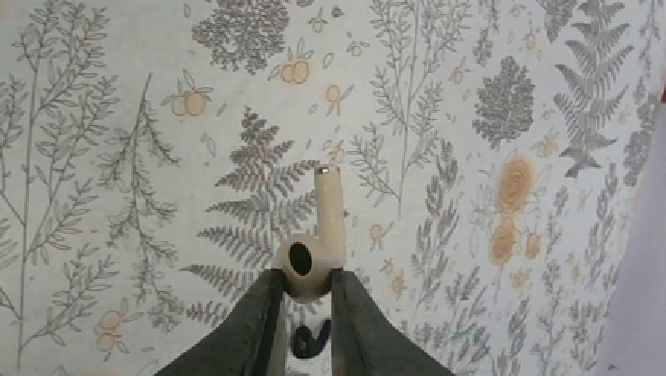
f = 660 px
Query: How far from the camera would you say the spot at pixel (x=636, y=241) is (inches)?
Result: 23
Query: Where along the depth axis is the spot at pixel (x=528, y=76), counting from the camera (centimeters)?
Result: 45
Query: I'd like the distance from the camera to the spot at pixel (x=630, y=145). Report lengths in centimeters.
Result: 55
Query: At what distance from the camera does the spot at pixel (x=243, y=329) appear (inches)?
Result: 4
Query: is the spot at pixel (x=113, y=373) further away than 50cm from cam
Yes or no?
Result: No
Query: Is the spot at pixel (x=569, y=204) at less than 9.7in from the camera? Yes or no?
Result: No
